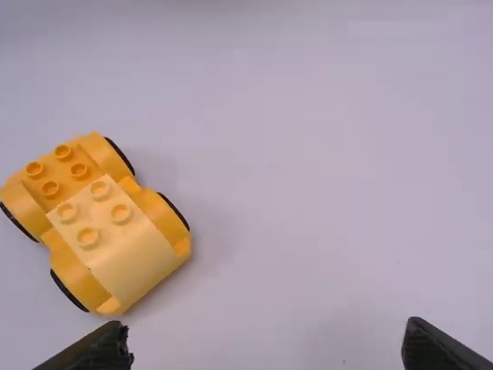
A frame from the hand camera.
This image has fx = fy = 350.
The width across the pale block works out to 0.031 metres.
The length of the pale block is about 0.053 metres.
